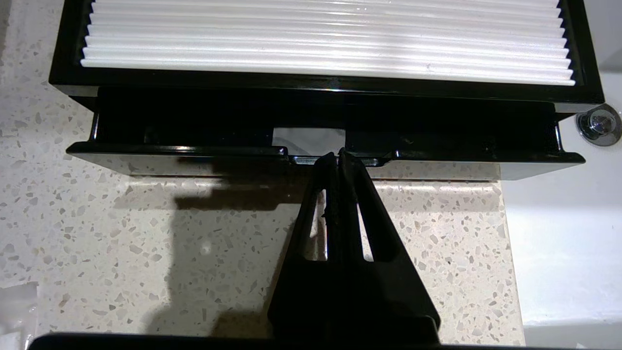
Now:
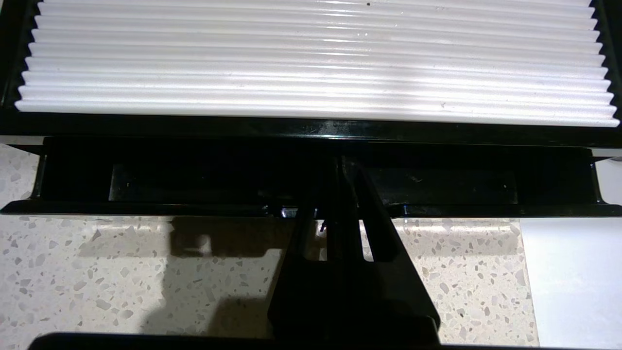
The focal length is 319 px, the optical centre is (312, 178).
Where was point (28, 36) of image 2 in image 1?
[89, 8]
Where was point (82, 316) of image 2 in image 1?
[118, 258]
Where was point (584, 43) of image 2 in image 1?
[547, 18]
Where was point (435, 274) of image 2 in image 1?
[426, 227]
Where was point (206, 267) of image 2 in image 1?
[225, 219]
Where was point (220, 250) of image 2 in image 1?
[237, 204]
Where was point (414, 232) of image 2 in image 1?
[407, 191]
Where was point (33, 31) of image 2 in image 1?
[92, 4]
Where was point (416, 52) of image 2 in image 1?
[406, 23]
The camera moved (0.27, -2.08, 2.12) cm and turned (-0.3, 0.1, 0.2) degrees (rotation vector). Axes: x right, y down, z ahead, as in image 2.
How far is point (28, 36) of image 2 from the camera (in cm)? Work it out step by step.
In image 1: (89, 8)
Lens distortion: small
With the camera's turn undone = (89, 8) rotated by (0.3, -0.1, -0.2) degrees = (87, 6)
Shift in x = 87 − 28 = 59 px
Pixels from centre = 87 − 312 = -225 px
Depth = (focal length × move right − pixels from centre × move ahead) / shift = (319 × 0.27 − (-225) × 2.12) / 59 = (86.13 − (-477)) / 59 = 563.13 / 59 = 9.5 cm
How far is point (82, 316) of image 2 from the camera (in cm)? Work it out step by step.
In image 1: (118, 258)
Lens distortion: small
With the camera's turn undone = (118, 258) rotated by (0.3, -0.1, -0.2) degrees = (118, 257)
Shift in y = 257 − 316 = -59 px
Pixels from centre = 257 − 178 = 79 px
Depth = (focal length × move down − pixels from centre × move ahead) / shift = (319 × (-2.08) − 79 × 2.12) / (-59) = (-663.52 − 167.48) / (-59) = -831 / (-59) = 14.1 cm
